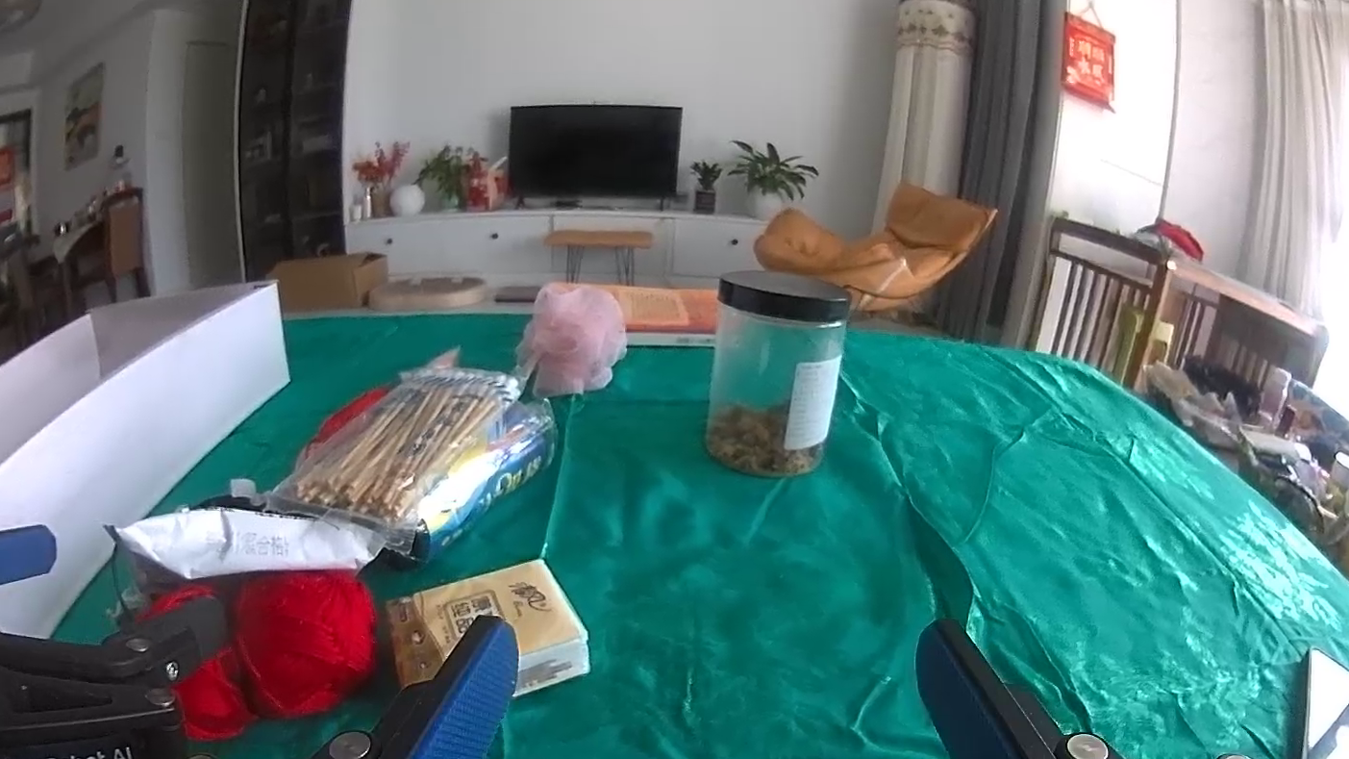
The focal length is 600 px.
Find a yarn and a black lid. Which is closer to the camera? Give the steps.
Yarn: at (287, 642), depth ≈ 16.2 cm
Black lid: at (784, 298), depth ≈ 31.7 cm
Compare the depths: 16.2 < 31.7
Answer: yarn
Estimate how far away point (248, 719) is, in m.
0.157
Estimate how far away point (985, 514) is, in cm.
34.7
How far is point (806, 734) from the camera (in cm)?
20.2
